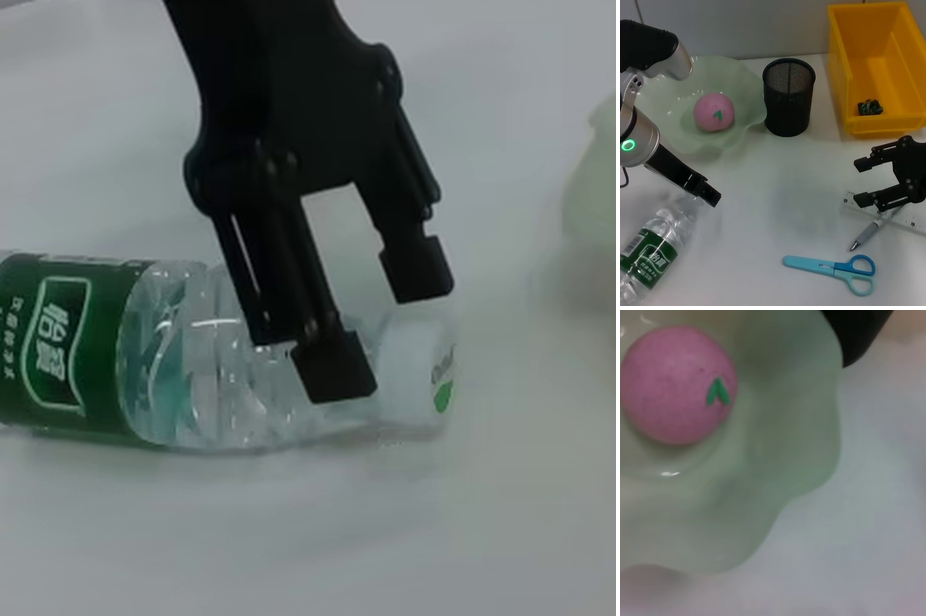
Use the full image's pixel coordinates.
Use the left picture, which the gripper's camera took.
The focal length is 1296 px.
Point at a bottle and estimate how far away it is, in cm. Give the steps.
Position in the image: (170, 350)
Edges: (172, 448), (188, 260)
Size in the image = √((188 - 172)² + (448 - 260)²) = 189 px
True size ≈ 6.0 cm
Depth = focal length × true size / size in the image = 1296 × 6.0 / 189 = 41.1 cm
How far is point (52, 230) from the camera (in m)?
0.564
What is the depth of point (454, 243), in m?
0.504
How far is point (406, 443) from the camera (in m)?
0.413
